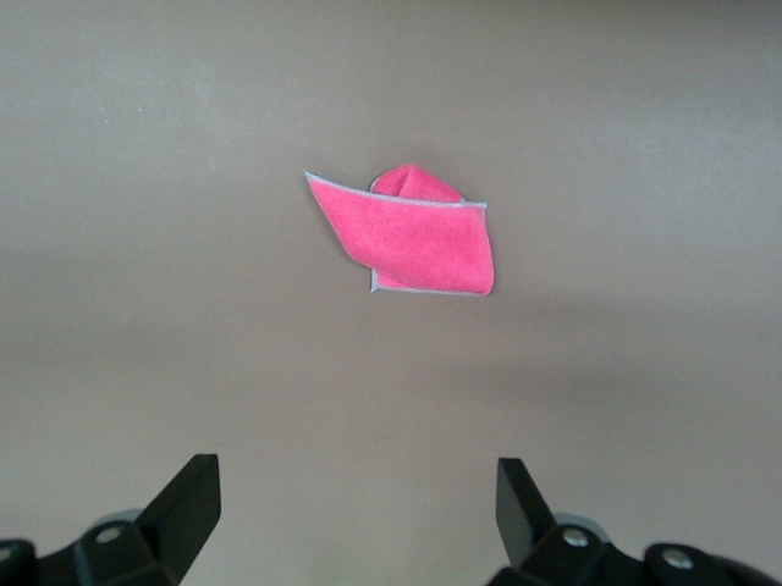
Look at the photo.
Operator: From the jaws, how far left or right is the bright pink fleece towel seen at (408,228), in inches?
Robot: It's 1.2 inches to the right.
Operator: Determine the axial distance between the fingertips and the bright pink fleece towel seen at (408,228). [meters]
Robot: 0.355 meters.
